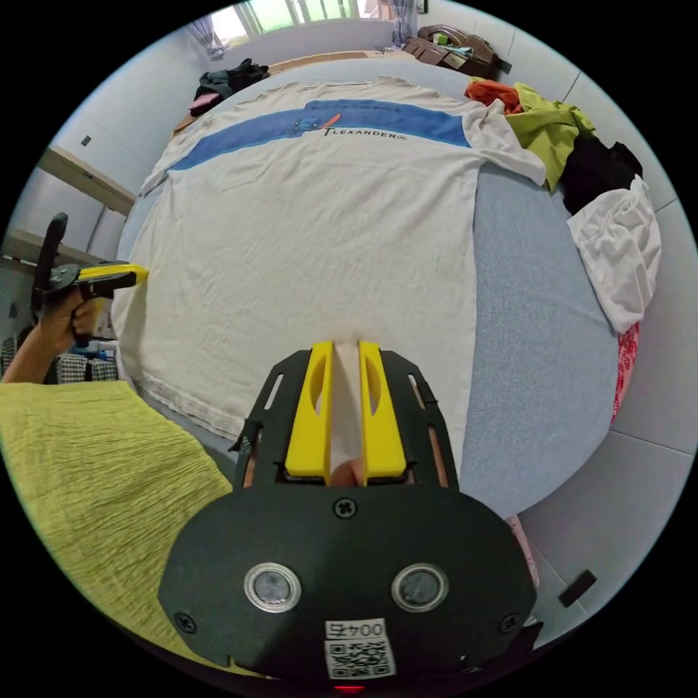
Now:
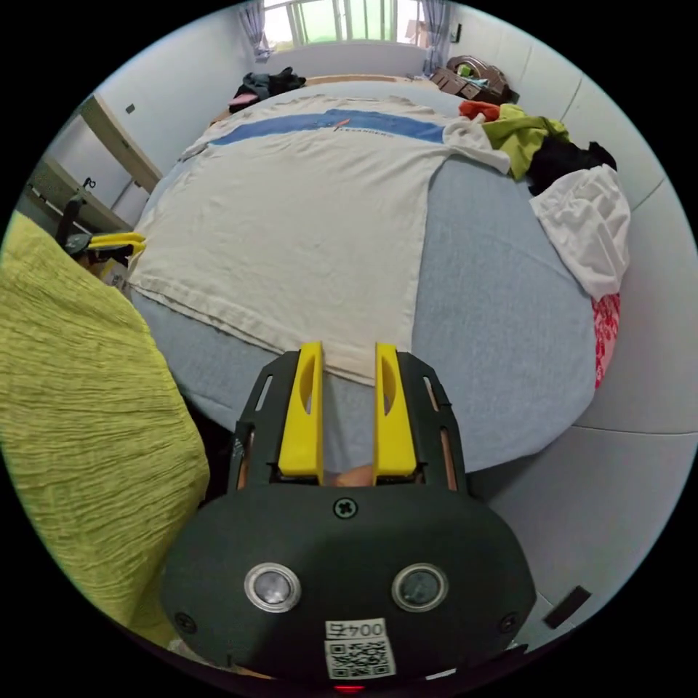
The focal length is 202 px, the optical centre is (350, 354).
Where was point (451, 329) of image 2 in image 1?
[496, 425]
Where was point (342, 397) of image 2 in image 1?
hidden
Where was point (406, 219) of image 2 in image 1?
[456, 296]
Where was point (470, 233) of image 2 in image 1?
[520, 299]
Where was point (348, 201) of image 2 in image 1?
[379, 269]
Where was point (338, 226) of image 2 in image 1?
[374, 317]
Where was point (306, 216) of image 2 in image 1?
[328, 300]
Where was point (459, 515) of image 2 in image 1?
on the gripper
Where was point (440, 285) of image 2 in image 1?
[490, 381]
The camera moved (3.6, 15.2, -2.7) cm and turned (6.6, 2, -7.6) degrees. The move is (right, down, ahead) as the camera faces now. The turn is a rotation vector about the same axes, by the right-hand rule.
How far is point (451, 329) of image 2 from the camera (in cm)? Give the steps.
Same point in image 1: (496, 425)
Lens distortion: too large to triangulate
Depth by eye ≈ 20.8 cm
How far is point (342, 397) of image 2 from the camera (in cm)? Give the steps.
Same point in image 1: hidden, so can't triangulate
Depth by eye ≈ 20.2 cm
